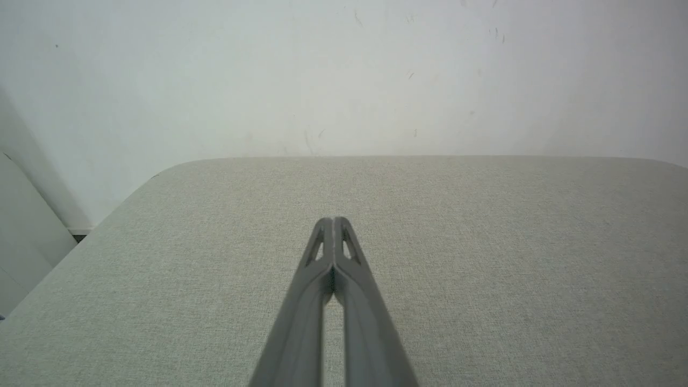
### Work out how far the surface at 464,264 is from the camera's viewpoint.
26.3 centimetres.

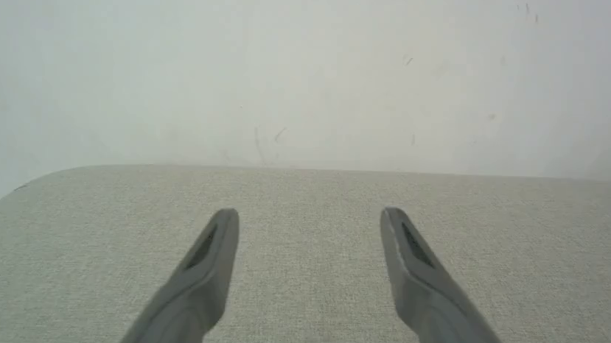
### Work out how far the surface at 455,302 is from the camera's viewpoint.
7.1 centimetres.

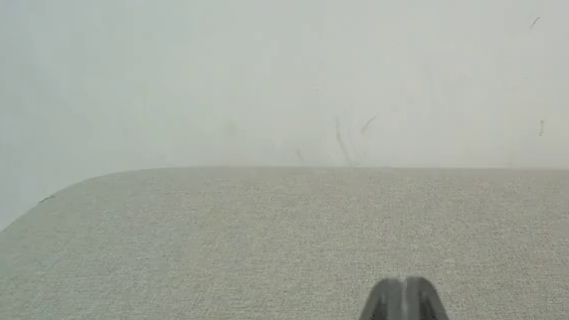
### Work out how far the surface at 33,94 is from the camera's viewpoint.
75.9 centimetres.

